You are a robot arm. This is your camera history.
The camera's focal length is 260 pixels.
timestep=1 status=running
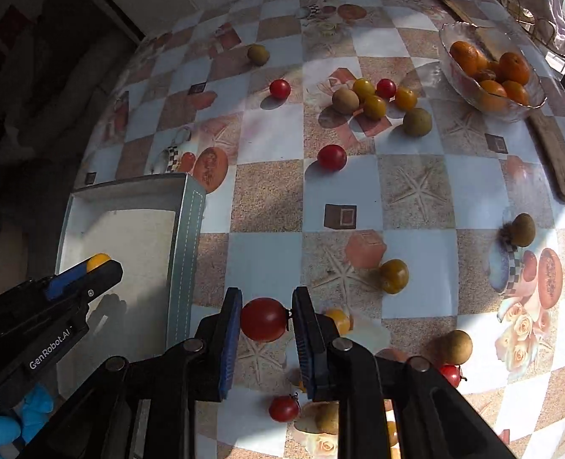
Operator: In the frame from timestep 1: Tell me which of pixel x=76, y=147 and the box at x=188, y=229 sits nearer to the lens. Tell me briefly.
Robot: The box at x=188, y=229 sits closer.
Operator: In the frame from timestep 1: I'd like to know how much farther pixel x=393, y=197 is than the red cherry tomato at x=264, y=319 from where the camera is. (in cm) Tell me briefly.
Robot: Pixel x=393, y=197 is farther by 7.9 centimetres.
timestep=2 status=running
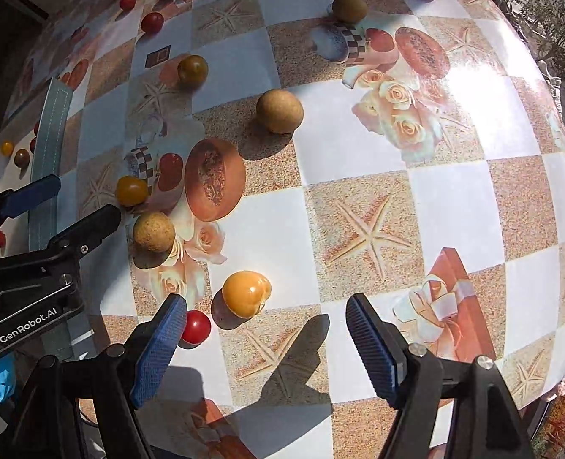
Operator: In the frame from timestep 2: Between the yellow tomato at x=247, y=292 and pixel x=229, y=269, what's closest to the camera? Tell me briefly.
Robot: The yellow tomato at x=247, y=292.
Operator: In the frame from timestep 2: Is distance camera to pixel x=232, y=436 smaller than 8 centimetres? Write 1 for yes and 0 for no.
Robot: 0
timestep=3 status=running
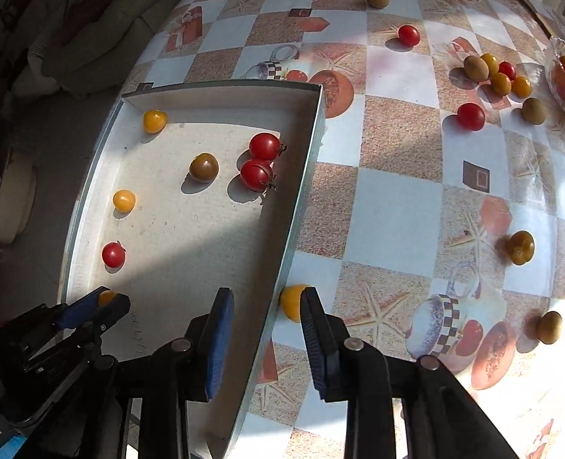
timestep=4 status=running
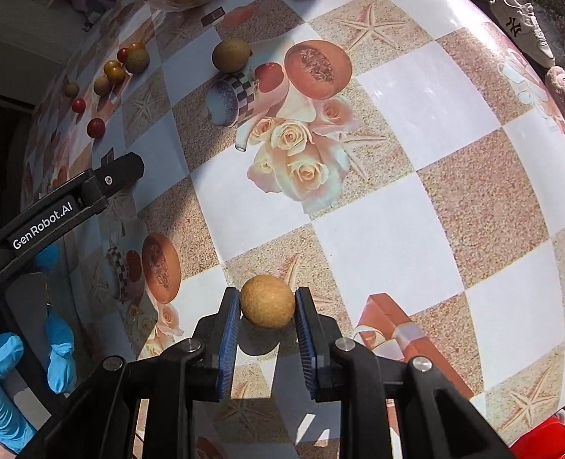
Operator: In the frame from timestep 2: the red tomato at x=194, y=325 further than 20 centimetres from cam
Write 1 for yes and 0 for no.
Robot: 0
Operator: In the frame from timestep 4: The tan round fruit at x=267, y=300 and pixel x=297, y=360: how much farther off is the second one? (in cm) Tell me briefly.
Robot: About 3.0 centimetres.
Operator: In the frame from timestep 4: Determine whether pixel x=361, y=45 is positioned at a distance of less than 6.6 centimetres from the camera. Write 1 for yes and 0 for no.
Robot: 0
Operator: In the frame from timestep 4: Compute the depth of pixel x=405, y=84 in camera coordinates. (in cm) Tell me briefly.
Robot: It's roughly 12.0 centimetres from the lens.
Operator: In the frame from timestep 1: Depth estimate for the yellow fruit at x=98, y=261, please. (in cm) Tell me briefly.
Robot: Looks like 17.0 centimetres.
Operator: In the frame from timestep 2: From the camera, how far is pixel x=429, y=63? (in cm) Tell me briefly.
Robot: Depth: 13.4 centimetres.
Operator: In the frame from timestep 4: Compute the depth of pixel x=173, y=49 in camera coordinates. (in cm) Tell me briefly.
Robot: About 19.0 centimetres from the camera.
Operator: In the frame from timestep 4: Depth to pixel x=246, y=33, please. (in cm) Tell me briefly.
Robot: 16.2 centimetres from the camera.
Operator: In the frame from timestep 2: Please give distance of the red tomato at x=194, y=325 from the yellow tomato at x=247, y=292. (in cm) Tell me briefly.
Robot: Around 4.0 centimetres, point to point.
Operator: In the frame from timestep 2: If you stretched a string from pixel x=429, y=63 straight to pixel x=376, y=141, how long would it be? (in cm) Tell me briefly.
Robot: Looks like 8.3 centimetres.
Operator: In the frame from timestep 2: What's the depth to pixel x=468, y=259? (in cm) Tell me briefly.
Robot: 12.6 centimetres, roughly.
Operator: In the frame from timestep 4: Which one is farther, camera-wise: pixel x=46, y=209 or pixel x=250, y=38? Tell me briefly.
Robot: Pixel x=250, y=38, it's more distant.
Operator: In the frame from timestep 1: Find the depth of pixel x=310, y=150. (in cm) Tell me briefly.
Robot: I'd estimate 22.2 centimetres.
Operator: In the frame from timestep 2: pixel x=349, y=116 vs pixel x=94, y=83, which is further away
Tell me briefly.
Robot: Pixel x=94, y=83 is further.
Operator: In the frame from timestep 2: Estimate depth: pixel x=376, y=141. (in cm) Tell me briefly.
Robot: 13.9 centimetres, roughly.
